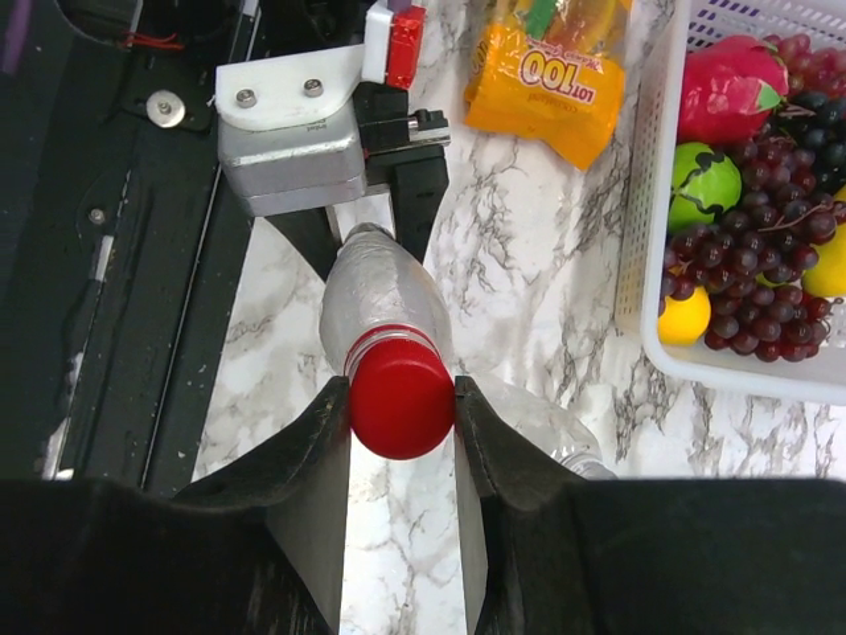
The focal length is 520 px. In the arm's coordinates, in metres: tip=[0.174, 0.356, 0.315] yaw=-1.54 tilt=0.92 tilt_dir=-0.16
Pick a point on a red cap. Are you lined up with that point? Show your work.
Red cap: at (401, 397)
Going straight down, the gripper lands at: (405, 388)
Error right in the picture ≈ -0.002 m
Error up in the picture ≈ -0.002 m
Picture right, in the arm's axes = (cos(yaw), sin(yaw)) = (cos(-1.54), sin(-1.54)) = (0.031, -1.000)
Picture up, in the arm's axes = (-sin(yaw), cos(yaw)) = (1.000, 0.031)
Move = error right × picture right + error up × picture up = -0.002 × (0.031, -1.000) + (-0.002) × (1.000, 0.031) = (-0.002, 0.002) m
Goal = tip + move = (0.174, 0.356) + (-0.002, 0.002) = (0.172, 0.358) m
Distance to move = √((-0.002)² + 0.002²) = 0.003 m
Lined up (within 0.02 m)? 0.003 < 0.02, so yes
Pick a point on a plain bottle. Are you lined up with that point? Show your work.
Plain bottle: at (536, 421)
Going straight down, the gripper lands at: (405, 388)
Error right in the picture ≈ 0.112 m
Error up in the picture ≈ -0.037 m
Picture right, in the arm's axes = (cos(yaw), sin(yaw)) = (cos(-1.54), sin(-1.54)) = (0.031, -1.000)
Picture up, in the arm's axes = (-sin(yaw), cos(yaw)) = (1.000, 0.031)
Move = error right × picture right + error up × picture up = 0.112 × (0.031, -1.000) + (-0.037) × (1.000, 0.031) = (-0.034, -0.113) m
Goal = tip + move = (0.174, 0.356) + (-0.034, -0.113) = (0.140, 0.243) m
Distance to move = √((-0.034)² + (-0.113)²) = 0.118 m
Lined up (within 0.02 m)? 0.118 ≥ 0.02, so no
